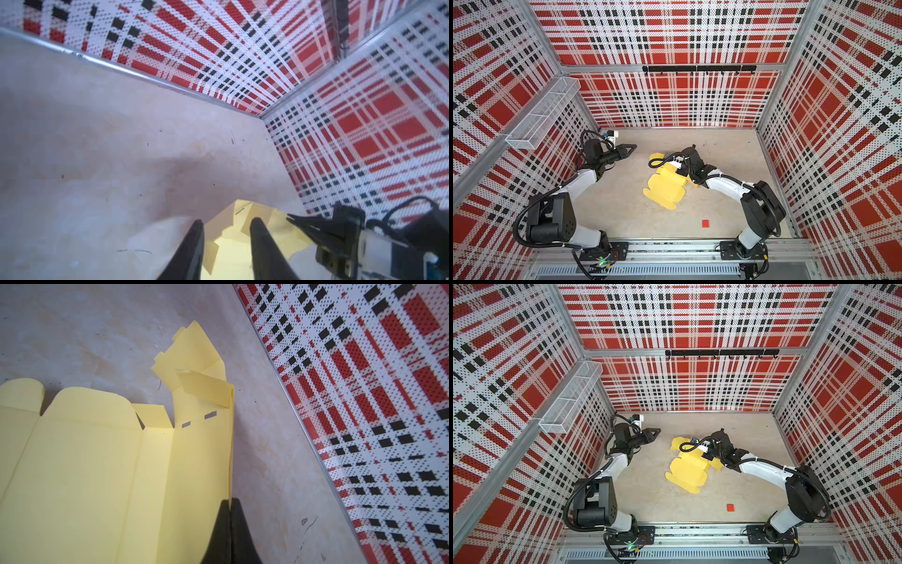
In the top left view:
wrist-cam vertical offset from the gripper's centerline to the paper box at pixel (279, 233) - 149mm down
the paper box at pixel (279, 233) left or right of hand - right
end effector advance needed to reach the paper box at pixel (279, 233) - 98mm
